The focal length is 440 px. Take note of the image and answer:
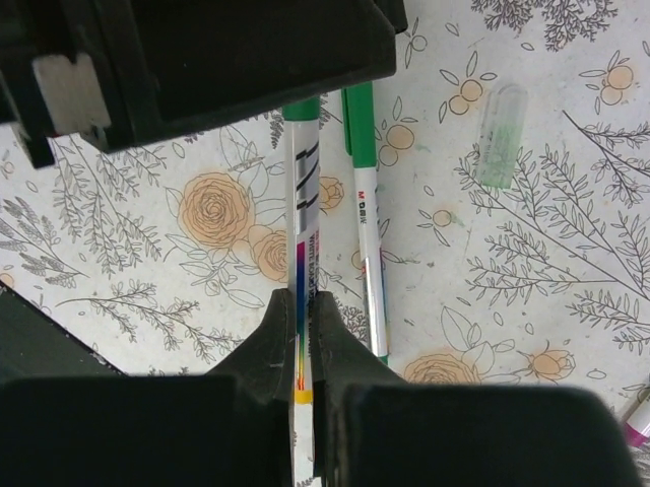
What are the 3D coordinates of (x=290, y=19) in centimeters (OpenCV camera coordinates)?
(-0.8, -5.1, 9.9)

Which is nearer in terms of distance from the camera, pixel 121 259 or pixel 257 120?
pixel 257 120

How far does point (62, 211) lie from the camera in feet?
0.77

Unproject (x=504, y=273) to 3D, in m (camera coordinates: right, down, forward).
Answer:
(0.085, 0.014, 0.212)

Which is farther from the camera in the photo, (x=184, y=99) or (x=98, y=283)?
(x=98, y=283)

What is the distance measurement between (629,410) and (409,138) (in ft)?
0.56

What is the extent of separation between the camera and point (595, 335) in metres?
0.21

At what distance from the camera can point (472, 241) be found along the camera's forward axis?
211 mm

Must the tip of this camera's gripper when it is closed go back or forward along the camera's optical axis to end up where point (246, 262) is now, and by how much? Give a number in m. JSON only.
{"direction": "forward", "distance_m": 0.078}

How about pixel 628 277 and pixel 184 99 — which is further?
pixel 628 277

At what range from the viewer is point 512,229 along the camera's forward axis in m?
0.21

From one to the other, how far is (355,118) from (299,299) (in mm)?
100

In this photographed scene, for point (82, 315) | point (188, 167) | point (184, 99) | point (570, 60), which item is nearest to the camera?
point (184, 99)

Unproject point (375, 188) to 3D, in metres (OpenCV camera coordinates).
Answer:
(0.023, -0.025, 0.203)

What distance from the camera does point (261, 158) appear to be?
21.5 centimetres

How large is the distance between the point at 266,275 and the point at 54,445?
0.644 feet

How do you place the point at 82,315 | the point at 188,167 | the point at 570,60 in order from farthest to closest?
1. the point at 82,315
2. the point at 188,167
3. the point at 570,60

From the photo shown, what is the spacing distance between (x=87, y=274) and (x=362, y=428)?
0.25m

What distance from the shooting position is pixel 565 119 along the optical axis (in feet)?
0.64

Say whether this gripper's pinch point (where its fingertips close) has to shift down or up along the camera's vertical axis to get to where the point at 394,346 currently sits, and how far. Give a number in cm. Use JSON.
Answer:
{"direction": "down", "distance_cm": 3.3}

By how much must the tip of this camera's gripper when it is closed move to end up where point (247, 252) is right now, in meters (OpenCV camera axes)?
(-0.034, -0.016, 0.077)

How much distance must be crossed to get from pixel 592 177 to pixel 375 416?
0.678 feet

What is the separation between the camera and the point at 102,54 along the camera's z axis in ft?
0.21

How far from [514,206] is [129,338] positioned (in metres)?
0.21

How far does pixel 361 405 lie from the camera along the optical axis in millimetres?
34

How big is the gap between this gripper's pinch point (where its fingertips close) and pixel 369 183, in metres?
0.07

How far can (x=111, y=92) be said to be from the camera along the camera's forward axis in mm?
65
